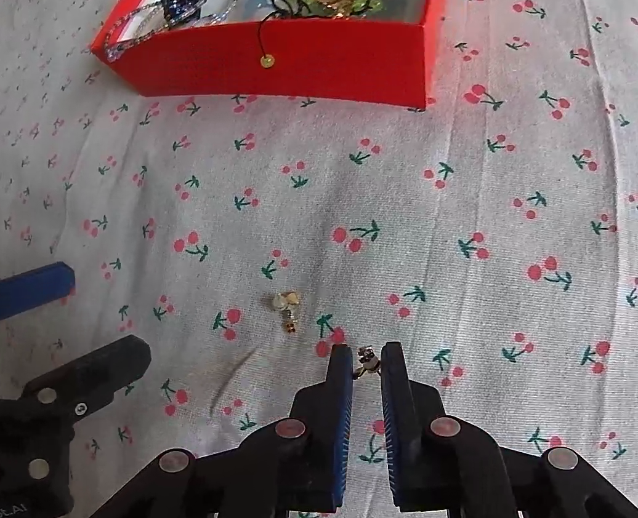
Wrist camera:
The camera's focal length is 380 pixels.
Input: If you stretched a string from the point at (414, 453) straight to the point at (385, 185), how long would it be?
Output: 10.8 centimeters
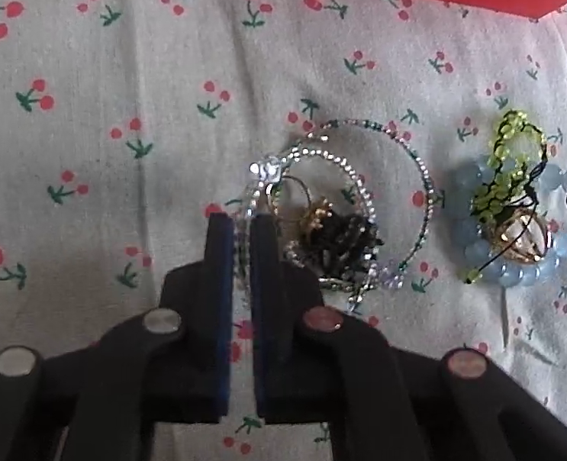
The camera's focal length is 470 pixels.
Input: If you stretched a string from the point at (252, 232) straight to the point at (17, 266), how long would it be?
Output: 7.3 centimeters
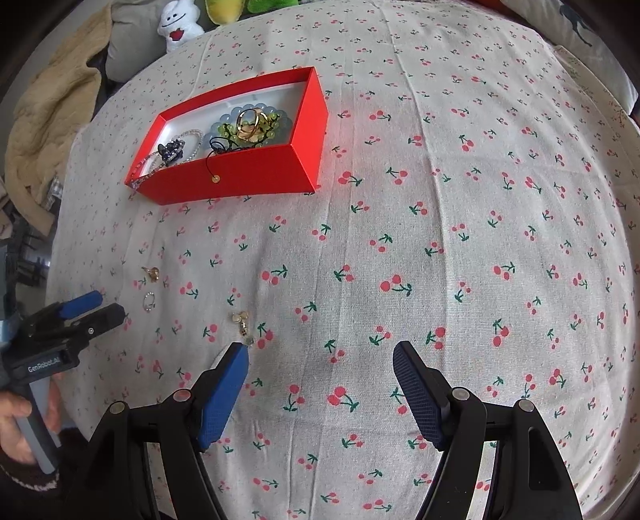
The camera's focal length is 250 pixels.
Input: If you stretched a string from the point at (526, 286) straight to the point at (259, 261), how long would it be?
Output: 19.0 centimeters
